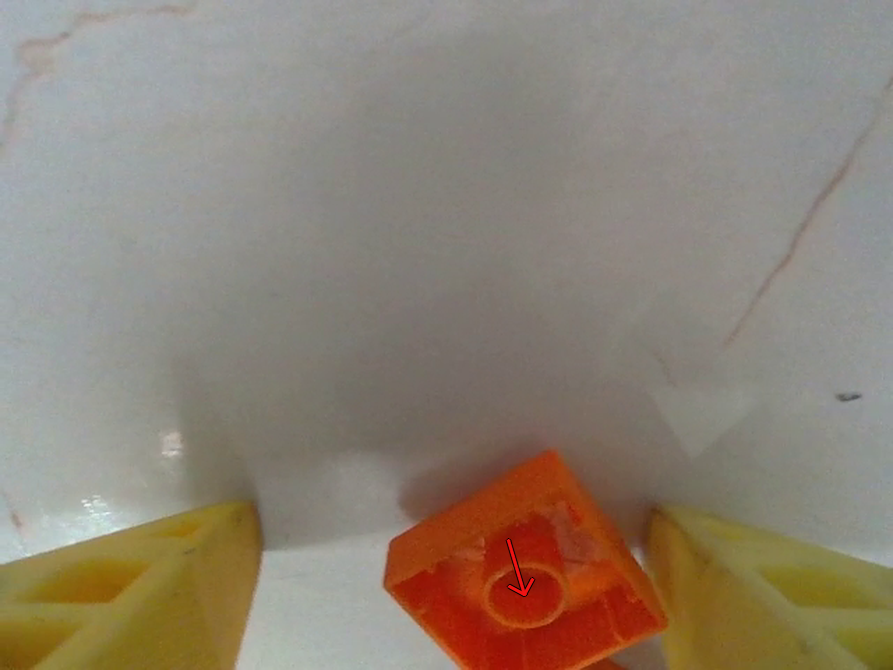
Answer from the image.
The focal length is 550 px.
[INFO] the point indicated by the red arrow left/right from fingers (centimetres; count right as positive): 1
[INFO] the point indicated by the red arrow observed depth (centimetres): 8
